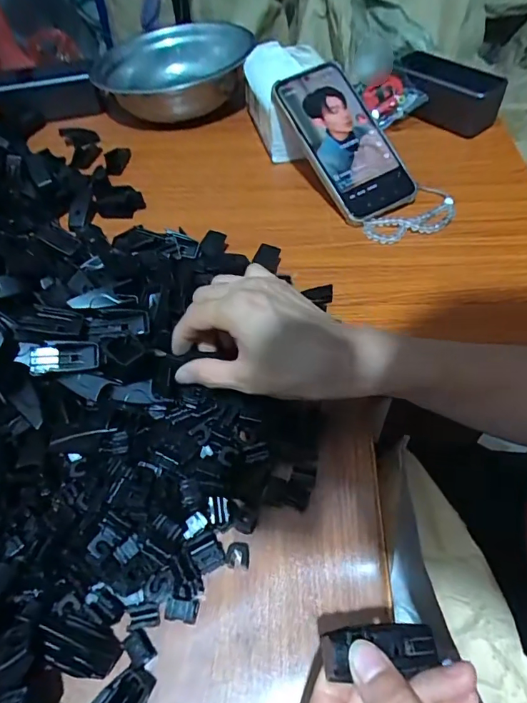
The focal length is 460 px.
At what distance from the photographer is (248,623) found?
25.1cm

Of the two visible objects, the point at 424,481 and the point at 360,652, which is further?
the point at 424,481

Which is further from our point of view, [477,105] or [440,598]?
[477,105]

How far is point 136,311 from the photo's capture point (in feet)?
1.059

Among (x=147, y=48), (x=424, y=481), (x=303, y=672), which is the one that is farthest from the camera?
(x=147, y=48)

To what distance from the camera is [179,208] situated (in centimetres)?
47.9

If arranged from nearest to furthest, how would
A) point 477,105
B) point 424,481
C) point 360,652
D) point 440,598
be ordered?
point 360,652 < point 440,598 < point 424,481 < point 477,105

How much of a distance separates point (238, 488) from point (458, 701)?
0.148 meters

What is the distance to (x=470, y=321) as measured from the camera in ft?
1.207

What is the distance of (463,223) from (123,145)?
402 mm

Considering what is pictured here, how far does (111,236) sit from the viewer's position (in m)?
0.457

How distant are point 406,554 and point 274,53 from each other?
0.549 metres

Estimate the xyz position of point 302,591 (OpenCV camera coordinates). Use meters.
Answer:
(0.022, 0.137, 0.260)

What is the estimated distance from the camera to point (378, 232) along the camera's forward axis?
0.438m

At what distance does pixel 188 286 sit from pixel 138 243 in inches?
2.58

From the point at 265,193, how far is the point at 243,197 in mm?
23

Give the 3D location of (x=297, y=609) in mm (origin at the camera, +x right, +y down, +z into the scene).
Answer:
(19, 144, 254)

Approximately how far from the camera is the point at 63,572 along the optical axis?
9.82 inches

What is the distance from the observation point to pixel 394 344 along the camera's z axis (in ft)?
0.912

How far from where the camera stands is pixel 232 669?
9.44 inches

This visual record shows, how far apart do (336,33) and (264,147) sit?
0.725 meters

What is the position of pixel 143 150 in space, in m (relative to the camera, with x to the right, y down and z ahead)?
(-0.142, -0.239, 0.542)

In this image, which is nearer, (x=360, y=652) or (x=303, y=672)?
(x=360, y=652)
